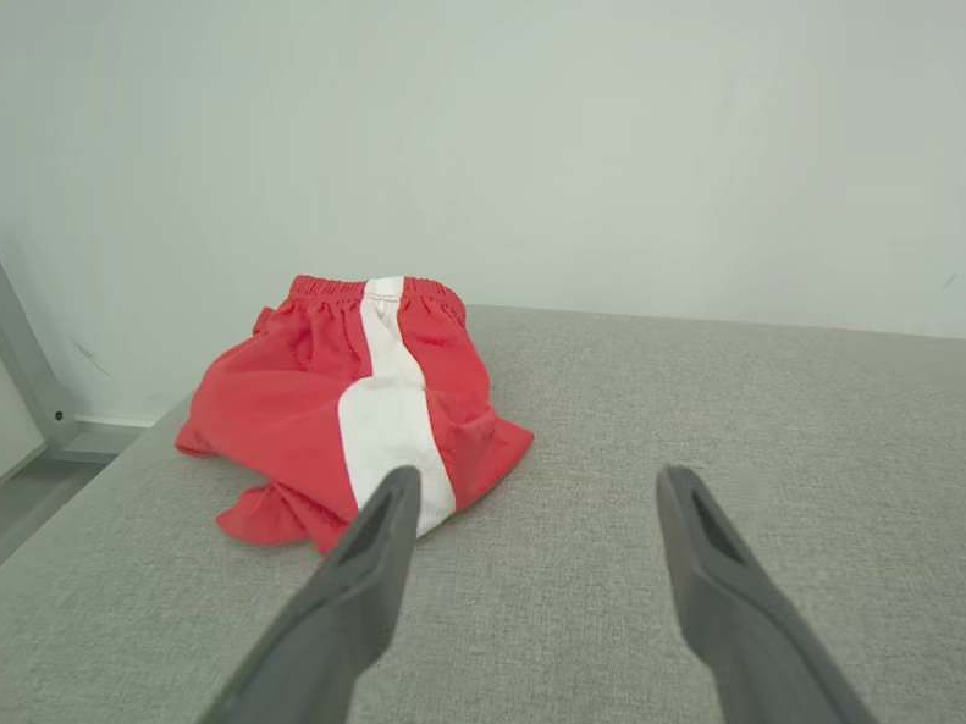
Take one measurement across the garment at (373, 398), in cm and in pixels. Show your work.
Actual size ≈ 13.4 cm
Edges: (246, 467), (473, 345)
Apparent size = √((473 - 246)² + (467 - 345)²) = 258 px
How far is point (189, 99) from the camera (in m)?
0.583
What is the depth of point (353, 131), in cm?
58.5
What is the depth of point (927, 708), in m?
0.197
